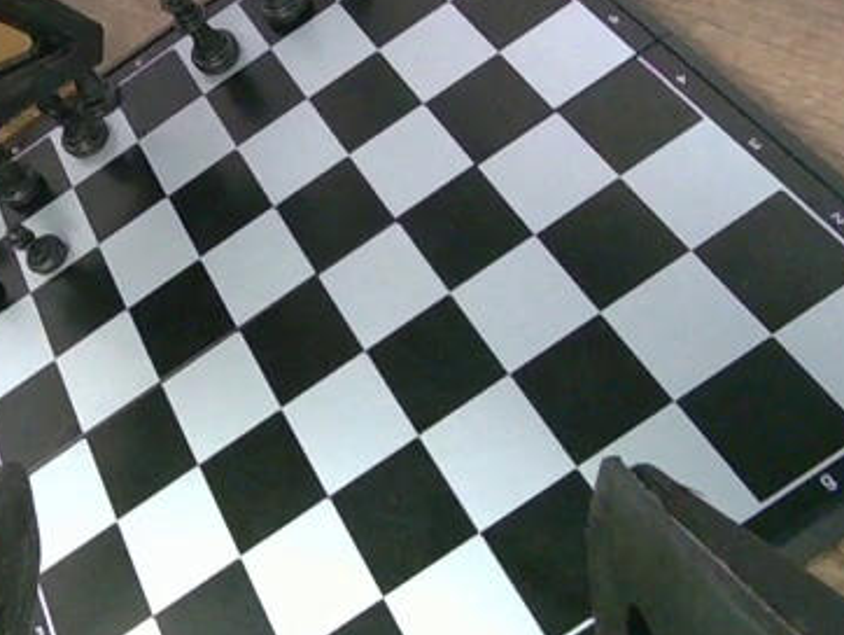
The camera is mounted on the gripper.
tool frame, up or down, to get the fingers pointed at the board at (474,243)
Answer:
You'd move down.
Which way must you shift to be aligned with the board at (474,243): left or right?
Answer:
Right, I think.
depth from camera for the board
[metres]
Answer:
It's roughly 0.286 metres from the lens.
